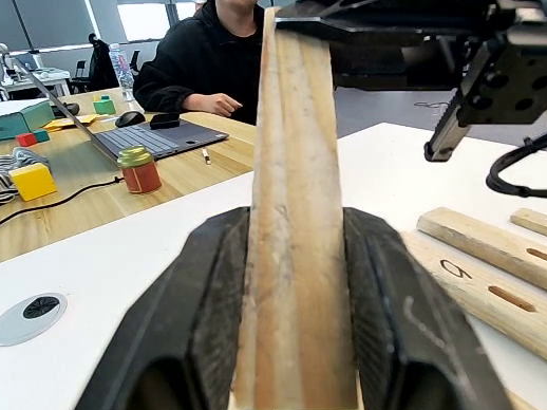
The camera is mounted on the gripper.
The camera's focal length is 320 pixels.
How far is the teal box at (7, 126) from where the picture was taken? In cm, please. Number only.
Answer: 91.4
At what distance from the camera does the laptop at (163, 144) appear? In cm, please. Number only.
Answer: 71.3
Longest visible extent of the small jar? In cm, please. Number only.
Answer: 7.6
Estimate the camera's range to the small jar. In cm, please. Number only.
Answer: 51.0
